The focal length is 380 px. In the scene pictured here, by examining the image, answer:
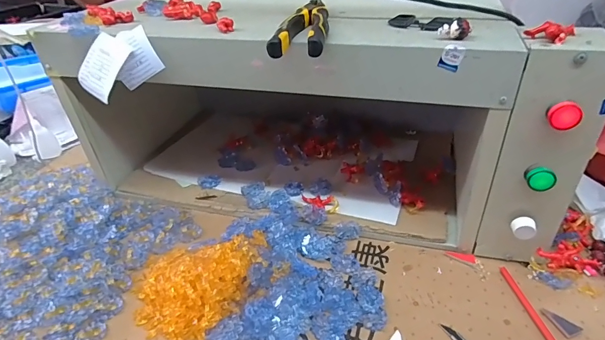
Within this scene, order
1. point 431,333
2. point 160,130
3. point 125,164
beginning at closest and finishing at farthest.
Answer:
point 431,333 → point 125,164 → point 160,130

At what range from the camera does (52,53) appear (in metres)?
0.509

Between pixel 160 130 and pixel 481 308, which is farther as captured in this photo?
pixel 160 130

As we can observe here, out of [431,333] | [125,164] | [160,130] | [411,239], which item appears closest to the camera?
[431,333]

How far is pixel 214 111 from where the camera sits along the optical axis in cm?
86.8

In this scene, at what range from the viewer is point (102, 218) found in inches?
23.02

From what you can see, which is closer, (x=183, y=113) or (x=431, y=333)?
(x=431, y=333)

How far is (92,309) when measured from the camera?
0.463 metres

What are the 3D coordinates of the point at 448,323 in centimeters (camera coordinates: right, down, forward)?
(16.5, 17.4, 41.9)

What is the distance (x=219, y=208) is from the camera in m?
0.594

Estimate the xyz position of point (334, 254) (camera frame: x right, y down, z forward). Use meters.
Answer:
(0.045, 0.114, 0.510)

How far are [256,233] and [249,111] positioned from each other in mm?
380

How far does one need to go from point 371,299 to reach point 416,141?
0.363 metres

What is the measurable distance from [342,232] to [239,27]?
0.304 metres

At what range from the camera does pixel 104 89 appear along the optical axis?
453mm

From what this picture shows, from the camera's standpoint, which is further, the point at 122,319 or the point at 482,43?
the point at 122,319

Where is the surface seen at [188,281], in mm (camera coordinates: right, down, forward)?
(-134, 131, 454)

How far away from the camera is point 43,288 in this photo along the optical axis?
0.496 metres

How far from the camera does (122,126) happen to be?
68.5cm

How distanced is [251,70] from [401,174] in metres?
0.294

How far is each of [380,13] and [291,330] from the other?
39.8cm

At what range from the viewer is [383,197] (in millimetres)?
572

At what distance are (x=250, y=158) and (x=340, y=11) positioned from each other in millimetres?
302
